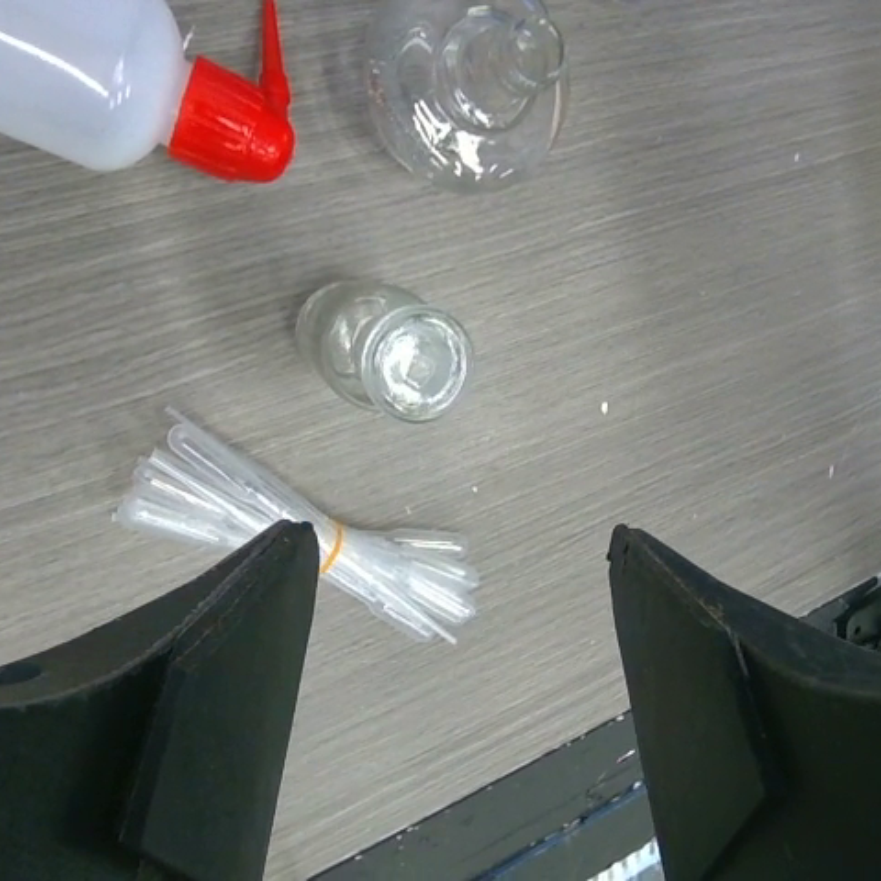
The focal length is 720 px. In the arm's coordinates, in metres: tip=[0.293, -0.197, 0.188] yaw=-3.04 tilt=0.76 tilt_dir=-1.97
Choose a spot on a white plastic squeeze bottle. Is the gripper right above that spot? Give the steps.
White plastic squeeze bottle: pixel (90, 81)
Spot straight below the gripper: (291, 402)
Gap right in the picture: about -0.063 m
Gap up in the picture: about 0.106 m
Picture right, in the arm's axes = (cos(yaw), sin(yaw)) = (cos(-3.04), sin(-3.04)) = (-0.995, -0.101)
Picture up, in the arm's axes = (-sin(yaw), cos(yaw)) = (0.101, -0.995)
Move = gap right * picture right + gap up * picture up = -0.063 * (-0.995, -0.101) + 0.106 * (0.101, -0.995) = (0.073, -0.099) m
New position = tip + move = (0.293, -0.197) + (0.073, -0.099) = (0.366, -0.296) m
Distance to move = sqrt(0.073^2 + (-0.099)^2) = 0.123 m
Lined up (within 0.02 m)? 0.123 >= 0.02, so no
